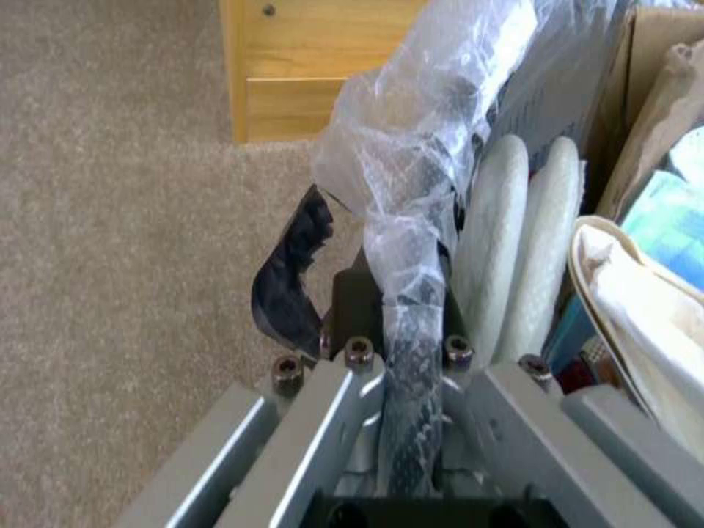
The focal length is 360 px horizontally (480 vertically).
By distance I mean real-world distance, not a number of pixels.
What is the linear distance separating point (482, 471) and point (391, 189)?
0.065 meters

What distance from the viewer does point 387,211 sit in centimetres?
11.1

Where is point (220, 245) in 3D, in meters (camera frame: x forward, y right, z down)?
(0.420, -0.153, -0.020)

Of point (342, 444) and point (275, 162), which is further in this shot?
point (275, 162)

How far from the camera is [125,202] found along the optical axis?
40.5 centimetres

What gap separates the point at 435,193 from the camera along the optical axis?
4.26 inches

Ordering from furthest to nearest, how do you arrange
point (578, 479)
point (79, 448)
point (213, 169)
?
point (213, 169)
point (79, 448)
point (578, 479)

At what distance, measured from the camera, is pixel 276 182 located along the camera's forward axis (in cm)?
45.7

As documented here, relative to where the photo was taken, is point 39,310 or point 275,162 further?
point 275,162

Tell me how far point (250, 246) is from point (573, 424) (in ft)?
1.298

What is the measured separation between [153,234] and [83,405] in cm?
14.8

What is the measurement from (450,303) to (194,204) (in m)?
0.387

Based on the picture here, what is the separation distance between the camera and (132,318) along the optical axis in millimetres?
377

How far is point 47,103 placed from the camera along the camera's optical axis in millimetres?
411

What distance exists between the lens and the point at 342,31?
0.430 metres

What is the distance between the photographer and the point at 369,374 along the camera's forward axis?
9.2 centimetres

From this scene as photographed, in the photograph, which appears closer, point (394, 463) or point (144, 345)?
point (394, 463)

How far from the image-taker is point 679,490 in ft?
0.202

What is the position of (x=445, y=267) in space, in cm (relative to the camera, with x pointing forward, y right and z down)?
(10.8, 2.9, 0.0)

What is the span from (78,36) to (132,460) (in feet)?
1.294

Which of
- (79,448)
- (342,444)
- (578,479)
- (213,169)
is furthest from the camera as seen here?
(213,169)

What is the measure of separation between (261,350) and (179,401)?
91 mm

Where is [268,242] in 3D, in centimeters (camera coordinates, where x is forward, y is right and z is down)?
(43.6, -10.0, -2.3)
